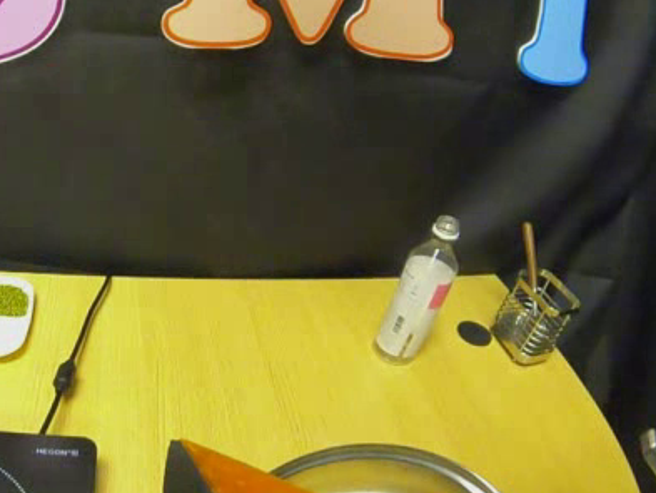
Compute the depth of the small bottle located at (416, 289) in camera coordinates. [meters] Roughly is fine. 0.60
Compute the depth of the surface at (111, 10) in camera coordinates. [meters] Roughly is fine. 0.47
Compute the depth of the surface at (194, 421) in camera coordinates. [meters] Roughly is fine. 0.49
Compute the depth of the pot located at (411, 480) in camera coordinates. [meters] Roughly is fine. 0.41
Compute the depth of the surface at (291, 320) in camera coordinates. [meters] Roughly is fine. 0.67
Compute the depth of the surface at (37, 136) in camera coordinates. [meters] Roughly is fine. 0.51
